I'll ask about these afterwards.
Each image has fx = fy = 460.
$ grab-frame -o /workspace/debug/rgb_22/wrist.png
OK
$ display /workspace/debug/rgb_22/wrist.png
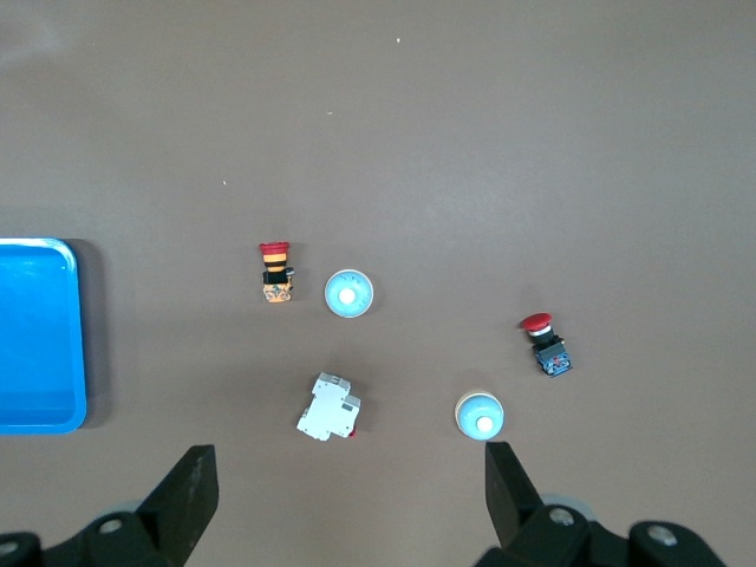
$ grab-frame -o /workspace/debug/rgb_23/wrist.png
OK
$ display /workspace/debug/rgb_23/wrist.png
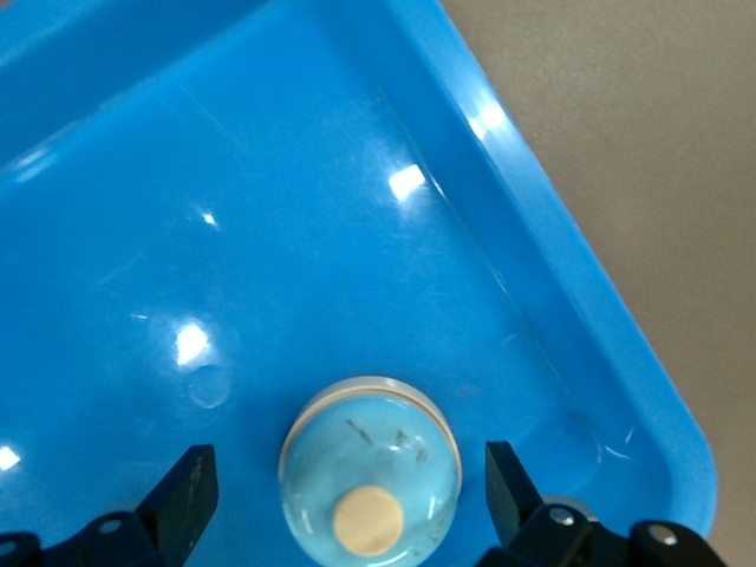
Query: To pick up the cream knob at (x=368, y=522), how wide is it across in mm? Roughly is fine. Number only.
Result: 21
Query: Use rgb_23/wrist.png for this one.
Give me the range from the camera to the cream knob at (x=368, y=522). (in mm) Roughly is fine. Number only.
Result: 137
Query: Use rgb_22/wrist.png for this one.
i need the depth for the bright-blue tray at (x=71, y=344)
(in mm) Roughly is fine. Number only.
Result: 599
